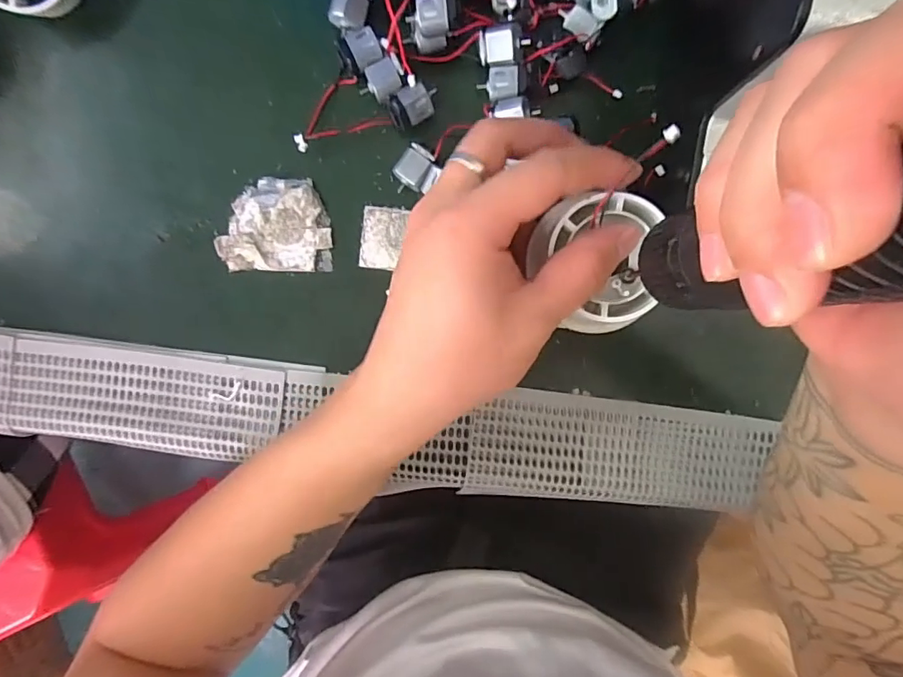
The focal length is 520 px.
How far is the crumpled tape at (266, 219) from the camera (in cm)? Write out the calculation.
Edge pixels: (213, 241), (332, 241)
Physical size ≈ 7.0 cm
Size in pixels = 332 - 213 = 119 px
Distance from the camera = focal length * physical size / size in pixels = 520 * 7.0 / 119 = 30.6 cm
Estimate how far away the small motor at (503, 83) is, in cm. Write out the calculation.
Edge pixels: (485, 84), (526, 84)
Physical size ≈ 2.3 cm
Size in pixels = 526 - 485 = 41 px
Distance from the camera = focal length * physical size / size in pixels = 520 * 2.3 / 41 = 29.2 cm
